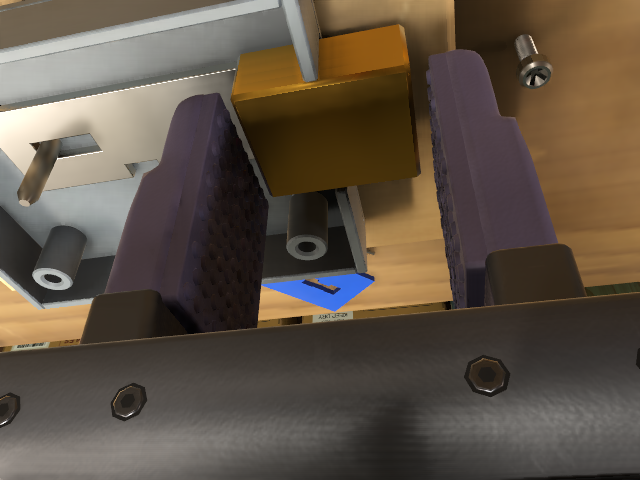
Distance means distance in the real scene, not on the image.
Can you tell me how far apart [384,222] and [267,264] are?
0.040 m

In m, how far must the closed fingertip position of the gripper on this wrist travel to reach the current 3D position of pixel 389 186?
0.040

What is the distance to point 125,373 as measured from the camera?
0.072m

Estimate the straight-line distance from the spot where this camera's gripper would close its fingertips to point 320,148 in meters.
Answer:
0.005

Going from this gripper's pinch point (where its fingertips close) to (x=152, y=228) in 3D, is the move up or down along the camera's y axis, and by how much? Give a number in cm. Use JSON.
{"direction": "down", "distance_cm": 2.1}

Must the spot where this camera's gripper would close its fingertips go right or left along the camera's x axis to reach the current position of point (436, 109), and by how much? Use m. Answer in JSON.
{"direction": "right", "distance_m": 0.018}

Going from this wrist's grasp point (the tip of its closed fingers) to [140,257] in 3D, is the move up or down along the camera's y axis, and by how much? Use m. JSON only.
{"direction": "down", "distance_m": 0.026}

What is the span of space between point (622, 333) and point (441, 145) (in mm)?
50

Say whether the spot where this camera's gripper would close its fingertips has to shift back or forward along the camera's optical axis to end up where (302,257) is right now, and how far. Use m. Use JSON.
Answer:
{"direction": "forward", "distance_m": 0.030}

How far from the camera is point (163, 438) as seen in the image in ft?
0.214

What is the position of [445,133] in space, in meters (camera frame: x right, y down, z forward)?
(0.022, -0.018, 0.096)

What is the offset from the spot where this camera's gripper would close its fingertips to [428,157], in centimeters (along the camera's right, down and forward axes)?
(2.6, 0.0, 2.7)

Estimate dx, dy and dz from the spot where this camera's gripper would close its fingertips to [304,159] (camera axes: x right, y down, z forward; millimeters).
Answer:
(-8, 4, 1)

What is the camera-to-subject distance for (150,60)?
0.129m

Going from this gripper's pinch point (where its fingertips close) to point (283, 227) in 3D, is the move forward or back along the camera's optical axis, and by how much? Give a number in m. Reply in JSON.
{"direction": "forward", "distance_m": 0.047}

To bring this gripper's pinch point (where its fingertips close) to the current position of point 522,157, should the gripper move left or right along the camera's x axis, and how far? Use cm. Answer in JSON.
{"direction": "right", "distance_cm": 2.8}

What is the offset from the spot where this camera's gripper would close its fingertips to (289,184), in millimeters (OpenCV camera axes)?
(-12, 10, 7)

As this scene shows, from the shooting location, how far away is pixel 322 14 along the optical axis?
0.404 feet

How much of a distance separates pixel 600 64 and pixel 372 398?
14.8 centimetres

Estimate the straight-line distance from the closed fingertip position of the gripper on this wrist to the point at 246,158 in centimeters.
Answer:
2.2
